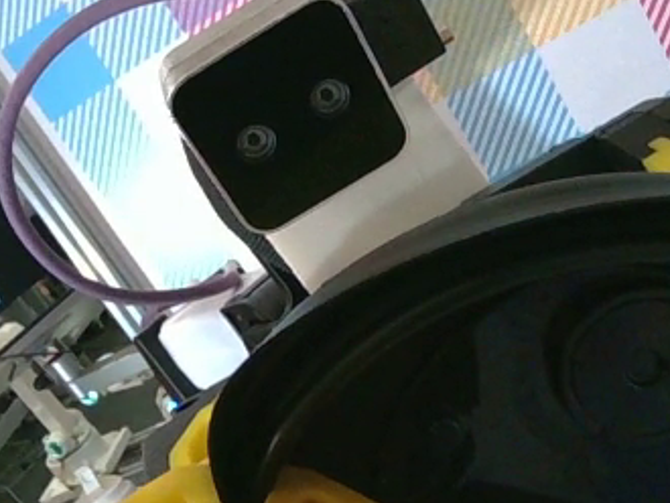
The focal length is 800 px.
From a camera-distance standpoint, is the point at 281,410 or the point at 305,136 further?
the point at 305,136

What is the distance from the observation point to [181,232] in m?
0.82

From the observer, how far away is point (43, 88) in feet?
2.51

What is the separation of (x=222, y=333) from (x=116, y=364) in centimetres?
69.7

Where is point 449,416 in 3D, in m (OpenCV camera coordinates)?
(0.013, 0.019, 0.095)

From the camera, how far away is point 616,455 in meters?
0.10

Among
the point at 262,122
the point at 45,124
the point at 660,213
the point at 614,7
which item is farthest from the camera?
the point at 45,124

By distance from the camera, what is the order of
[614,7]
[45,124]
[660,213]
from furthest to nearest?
[45,124] → [614,7] → [660,213]

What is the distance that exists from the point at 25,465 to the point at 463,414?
11.513 ft

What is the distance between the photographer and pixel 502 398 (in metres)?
0.09

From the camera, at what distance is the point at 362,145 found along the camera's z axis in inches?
6.99

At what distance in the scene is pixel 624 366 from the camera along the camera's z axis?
0.09 m

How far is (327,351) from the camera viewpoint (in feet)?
0.28

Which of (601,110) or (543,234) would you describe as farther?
(601,110)

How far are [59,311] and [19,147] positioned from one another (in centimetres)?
27.9

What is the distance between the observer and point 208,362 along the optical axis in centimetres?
49.5

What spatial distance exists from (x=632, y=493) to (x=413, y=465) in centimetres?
2.5

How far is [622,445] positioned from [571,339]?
1.4 centimetres

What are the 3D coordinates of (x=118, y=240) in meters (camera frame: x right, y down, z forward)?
(-0.231, -0.012, 0.831)

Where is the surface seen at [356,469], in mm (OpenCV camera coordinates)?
(2, 26, 96)

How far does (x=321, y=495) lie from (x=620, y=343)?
1.45 inches

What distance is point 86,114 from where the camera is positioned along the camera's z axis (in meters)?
0.77

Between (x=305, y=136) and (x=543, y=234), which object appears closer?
(x=543, y=234)
